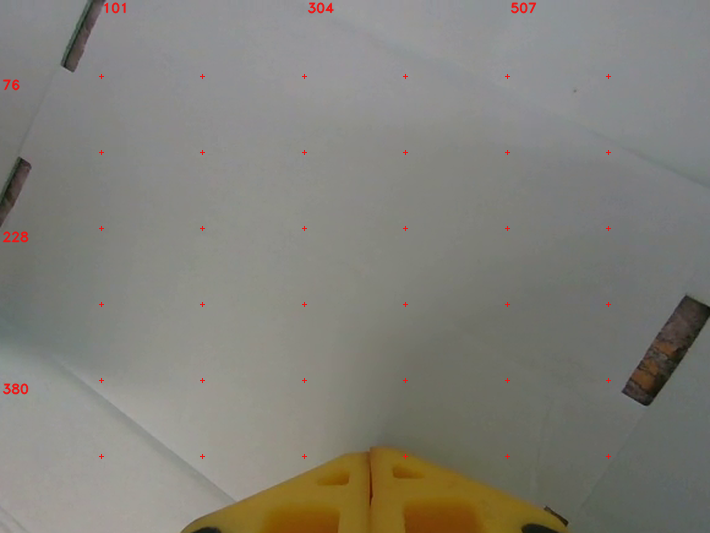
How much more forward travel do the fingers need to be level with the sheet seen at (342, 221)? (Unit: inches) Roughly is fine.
1 inch
